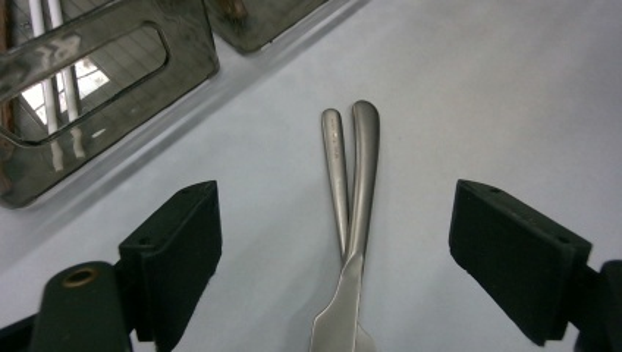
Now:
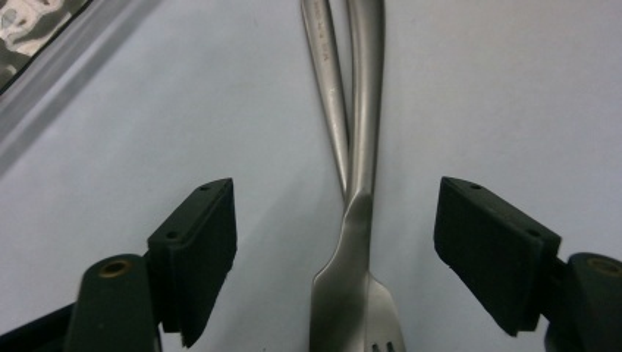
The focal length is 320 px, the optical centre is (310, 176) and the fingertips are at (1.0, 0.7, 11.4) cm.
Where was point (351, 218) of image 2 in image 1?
[348, 271]
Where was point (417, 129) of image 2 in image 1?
[400, 214]
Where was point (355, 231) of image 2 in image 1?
[351, 281]
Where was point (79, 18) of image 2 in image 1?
[142, 126]
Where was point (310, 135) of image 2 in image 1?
[319, 210]
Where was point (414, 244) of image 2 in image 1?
[395, 303]
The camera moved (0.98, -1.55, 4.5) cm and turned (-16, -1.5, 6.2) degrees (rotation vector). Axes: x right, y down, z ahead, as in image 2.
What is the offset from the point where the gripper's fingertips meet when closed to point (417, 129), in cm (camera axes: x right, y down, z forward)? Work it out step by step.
In image 1: (400, 214)
Lens distortion: small
Without the rotation = (400, 214) rotated by (16, 1.5, -6.2) degrees = (409, 113)
Disparity in y = 113 - 129 = -16 px
Pixels from centre = 113 - 176 = -63 px
Depth = (focal length * move down - pixels from centre * move ahead) / disparity = (320 * (-1.55) - (-63) * 4.5) / (-16) = (-496 - (-283.5)) / (-16) = -212.5 / (-16) = 13.3 cm
Right of the camera = (x - centre x) * depth / focal length = (417 - 310) * 13.3 / 320 = 4.4 cm
Down from the camera = (y - centre y) * depth / focal length = (129 - 176) * 13.3 / 320 = -2.0 cm
Offset = (right, down, depth) - fingertips = (4.4, -2.0, 13.3) - (1.0, 0.7, 11.4) = (3.4, -2.7, 1.9) cm
Is that point where the fingertips would close? no
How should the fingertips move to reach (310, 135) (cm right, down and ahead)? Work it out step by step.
In image 1: (319, 210)
Lens distortion: small
Without the rotation = (319, 210) rotated by (16, 1.5, -6.2) degrees = (326, 118)
Disparity in y = 118 - 135 = -17 px
Pixels from centre = 118 - 176 = -58 px
Depth = (focal length * move down - pixels from centre * move ahead) / disparity = (320 * (-1.55) - (-58) * 4.5) / (-17) = (-496 - (-261)) / (-17) = -235 / (-17) = 13.8 cm
Right of the camera = (x - centre x) * depth / focal length = (310 - 310) * 13.8 / 320 = 0.0 cm
Down from the camera = (y - centre y) * depth / focal length = (135 - 176) * 13.8 / 320 = -1.8 cm
Offset = (right, down, depth) - fingertips = (0.0, -1.8, 13.8) - (1.0, 0.7, 11.4) = (-1.0, -2.5, 2.4) cm
Is that point where the fingertips would close? no
